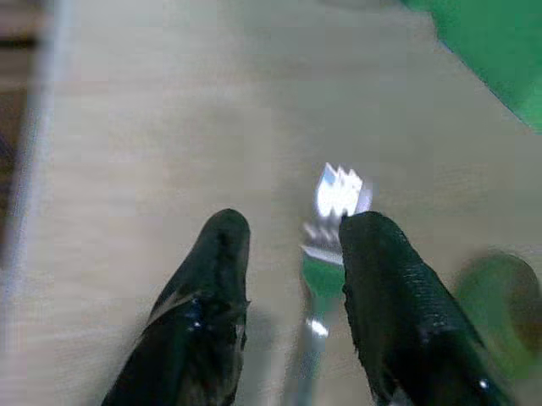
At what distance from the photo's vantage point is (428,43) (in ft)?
0.951

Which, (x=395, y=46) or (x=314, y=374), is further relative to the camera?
(x=395, y=46)

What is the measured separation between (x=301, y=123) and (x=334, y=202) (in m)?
0.062

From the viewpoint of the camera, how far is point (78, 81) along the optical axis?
0.220m

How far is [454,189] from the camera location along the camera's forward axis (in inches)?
7.69

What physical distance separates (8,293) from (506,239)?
0.234 meters

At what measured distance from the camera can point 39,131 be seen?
0.630 feet

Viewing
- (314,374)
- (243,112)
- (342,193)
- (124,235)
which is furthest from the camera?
(243,112)

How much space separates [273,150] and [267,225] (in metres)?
0.051

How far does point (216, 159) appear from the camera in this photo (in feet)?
0.632

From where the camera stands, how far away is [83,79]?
0.221 m

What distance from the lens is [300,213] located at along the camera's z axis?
0.175 meters

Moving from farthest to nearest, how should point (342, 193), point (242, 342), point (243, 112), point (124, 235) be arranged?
point (243, 112) → point (342, 193) → point (124, 235) → point (242, 342)

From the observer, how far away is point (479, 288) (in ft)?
0.525

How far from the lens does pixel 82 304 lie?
0.141 meters

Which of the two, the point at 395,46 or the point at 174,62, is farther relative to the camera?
the point at 395,46

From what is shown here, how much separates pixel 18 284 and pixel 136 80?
14.1 cm

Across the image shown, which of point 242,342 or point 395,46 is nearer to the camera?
point 242,342

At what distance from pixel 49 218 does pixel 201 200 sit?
2.79 inches

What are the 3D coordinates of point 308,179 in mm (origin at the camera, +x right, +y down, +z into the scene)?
(20, -11, 189)

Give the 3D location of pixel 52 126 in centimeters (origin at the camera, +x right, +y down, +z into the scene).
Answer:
(-12.5, -4.2, 19.5)

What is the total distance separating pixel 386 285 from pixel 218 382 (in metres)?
0.038

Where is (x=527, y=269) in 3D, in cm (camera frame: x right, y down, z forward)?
(12.6, 3.5, 16.8)
